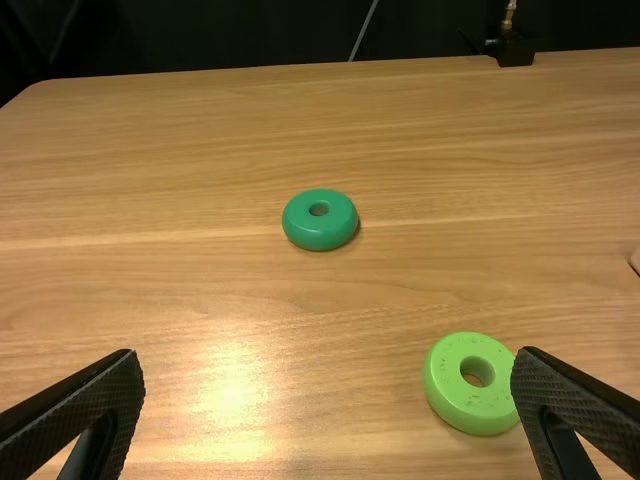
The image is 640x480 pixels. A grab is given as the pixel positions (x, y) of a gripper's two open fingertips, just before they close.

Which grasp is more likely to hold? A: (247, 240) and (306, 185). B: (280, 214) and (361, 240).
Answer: B

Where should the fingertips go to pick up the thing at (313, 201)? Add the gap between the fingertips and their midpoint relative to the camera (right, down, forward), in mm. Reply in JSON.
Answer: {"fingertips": [[269, 227], [370, 221]], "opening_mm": 78, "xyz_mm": [-3, -10, 306]}

